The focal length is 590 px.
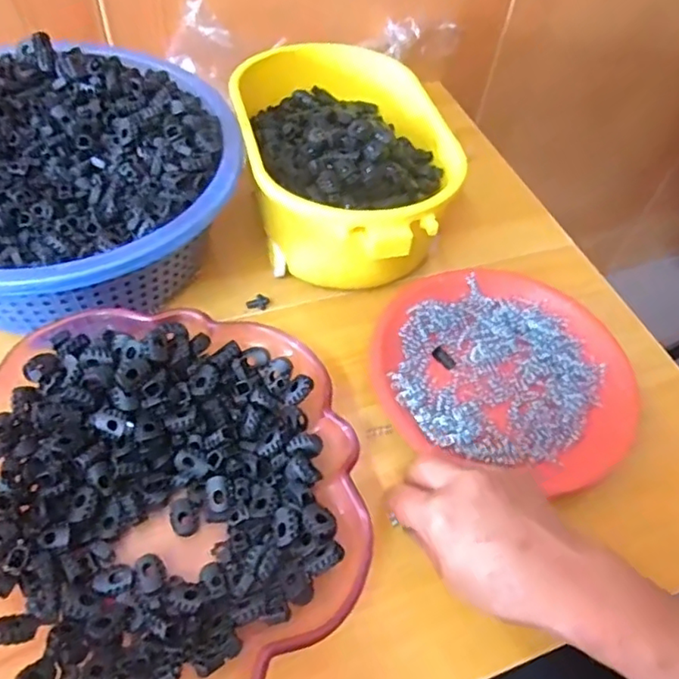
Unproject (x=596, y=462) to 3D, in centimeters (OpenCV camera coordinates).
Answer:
(17.2, 8.3, 39.7)

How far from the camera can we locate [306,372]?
0.390m

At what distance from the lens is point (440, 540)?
0.311 meters

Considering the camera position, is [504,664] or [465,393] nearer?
[504,664]

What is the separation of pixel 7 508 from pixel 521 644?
0.983 ft

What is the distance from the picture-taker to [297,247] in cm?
45.6

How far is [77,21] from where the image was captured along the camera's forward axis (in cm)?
52.6

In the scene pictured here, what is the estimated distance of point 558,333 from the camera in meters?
0.471

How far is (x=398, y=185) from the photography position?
460mm

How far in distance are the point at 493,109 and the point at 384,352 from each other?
4.007 ft

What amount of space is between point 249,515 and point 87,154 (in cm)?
28.9

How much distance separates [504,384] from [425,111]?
0.789ft

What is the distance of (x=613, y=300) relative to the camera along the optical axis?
532 millimetres

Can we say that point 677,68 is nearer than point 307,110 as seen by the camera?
No

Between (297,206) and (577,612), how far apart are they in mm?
298

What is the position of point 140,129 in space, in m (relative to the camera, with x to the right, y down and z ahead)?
(-0.149, -0.158, 0.446)

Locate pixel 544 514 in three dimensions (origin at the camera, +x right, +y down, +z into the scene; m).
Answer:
(0.110, 0.094, 0.318)

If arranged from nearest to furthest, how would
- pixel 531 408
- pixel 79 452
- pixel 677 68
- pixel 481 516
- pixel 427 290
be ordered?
pixel 481 516, pixel 79 452, pixel 531 408, pixel 427 290, pixel 677 68

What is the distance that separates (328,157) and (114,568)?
1.076 ft

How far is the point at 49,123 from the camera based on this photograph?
448 mm

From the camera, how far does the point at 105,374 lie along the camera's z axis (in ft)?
1.190

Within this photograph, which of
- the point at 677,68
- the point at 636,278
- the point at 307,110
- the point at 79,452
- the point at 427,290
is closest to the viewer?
the point at 79,452

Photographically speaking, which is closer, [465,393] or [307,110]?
[465,393]
